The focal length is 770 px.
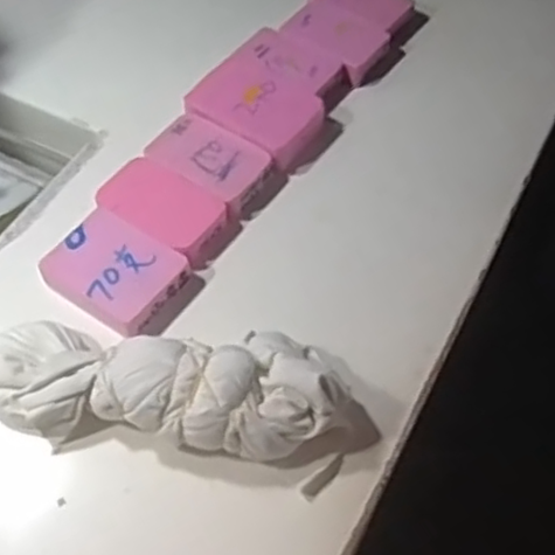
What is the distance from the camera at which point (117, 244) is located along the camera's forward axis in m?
0.427

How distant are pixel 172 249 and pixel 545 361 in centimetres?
91.1

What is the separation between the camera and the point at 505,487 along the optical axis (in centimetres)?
125.7

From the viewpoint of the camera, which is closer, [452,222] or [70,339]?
[70,339]

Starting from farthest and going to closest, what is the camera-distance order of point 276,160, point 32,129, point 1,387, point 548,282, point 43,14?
point 548,282, point 43,14, point 32,129, point 276,160, point 1,387

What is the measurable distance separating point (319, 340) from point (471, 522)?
98.6 centimetres

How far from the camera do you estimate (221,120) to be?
1.578 feet

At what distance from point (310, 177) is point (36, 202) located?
17.2cm

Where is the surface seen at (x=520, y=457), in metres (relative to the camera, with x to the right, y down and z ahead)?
(0.388, 0.287, 1.242)

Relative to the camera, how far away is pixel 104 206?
44.5 cm

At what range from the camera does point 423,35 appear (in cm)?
57.0

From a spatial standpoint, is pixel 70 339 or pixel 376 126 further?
pixel 376 126

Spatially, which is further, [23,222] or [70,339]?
[23,222]

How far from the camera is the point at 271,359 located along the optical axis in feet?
1.200

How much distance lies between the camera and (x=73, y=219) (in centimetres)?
46.0

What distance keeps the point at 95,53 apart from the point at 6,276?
205 mm

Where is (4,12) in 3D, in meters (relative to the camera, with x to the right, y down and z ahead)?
(-0.208, -0.202, 0.576)

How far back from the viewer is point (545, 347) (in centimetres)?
119.1

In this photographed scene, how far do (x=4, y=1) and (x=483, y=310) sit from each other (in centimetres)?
88.7

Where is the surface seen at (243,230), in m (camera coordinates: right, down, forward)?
(-0.020, -0.028, 0.459)

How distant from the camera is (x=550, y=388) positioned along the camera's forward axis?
119.5 cm

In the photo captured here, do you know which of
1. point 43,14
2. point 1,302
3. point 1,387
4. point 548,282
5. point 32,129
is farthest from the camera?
point 548,282

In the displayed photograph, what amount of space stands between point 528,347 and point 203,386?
956 mm
